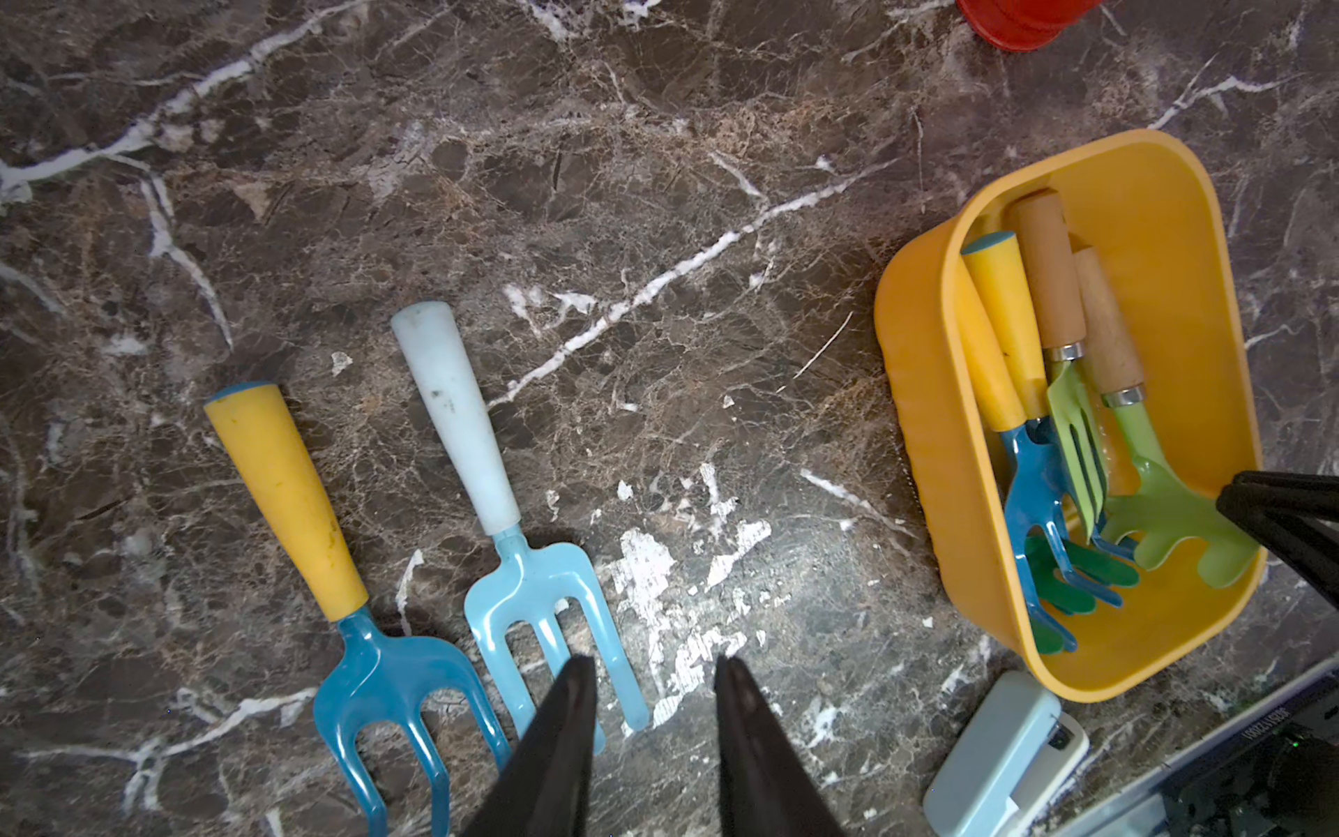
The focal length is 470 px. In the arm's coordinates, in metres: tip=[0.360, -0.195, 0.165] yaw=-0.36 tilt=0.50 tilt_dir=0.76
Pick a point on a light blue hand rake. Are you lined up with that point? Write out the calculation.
Light blue hand rake: at (541, 577)
Going straight down, the gripper lands at: (587, 515)
Gap right in the picture: about -0.022 m
Gap up in the picture: about -0.026 m
Picture right, in the arm's axes = (cos(yaw), sin(yaw)) = (cos(-0.36), sin(-0.36)) = (0.936, -0.352)
Picture up, in the arm's axes = (-sin(yaw), cos(yaw)) = (0.352, 0.936)
Move = gap right * picture right + gap up * picture up = -0.022 * (0.936, -0.352) + (-0.026) * (0.352, 0.936) = (-0.030, -0.017) m
New position = tip + move = (0.360, -0.195) + (-0.030, -0.017) = (0.330, -0.212) m
Distance to move = sqrt((-0.030)^2 + (-0.017)^2) = 0.034 m
Lined up (within 0.02 m)? 0.034 >= 0.02, so no
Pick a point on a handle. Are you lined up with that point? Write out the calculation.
Handle: at (248, 413)
Going straight down, the gripper lands at: (587, 515)
Gap right in the picture: about -0.138 m
Gap up in the picture: about 0.049 m
Picture right, in the arm's axes = (cos(yaw), sin(yaw)) = (cos(-0.36), sin(-0.36)) = (0.936, -0.352)
Picture up, in the arm's axes = (-sin(yaw), cos(yaw)) = (0.352, 0.936)
Move = gap right * picture right + gap up * picture up = -0.138 * (0.936, -0.352) + 0.049 * (0.352, 0.936) = (-0.112, 0.094) m
New position = tip + move = (0.360, -0.195) + (-0.112, 0.094) = (0.248, -0.101) m
Distance to move = sqrt((-0.112)^2 + 0.094^2) = 0.146 m
Lined up (within 0.02 m)? 0.146 >= 0.02, so no
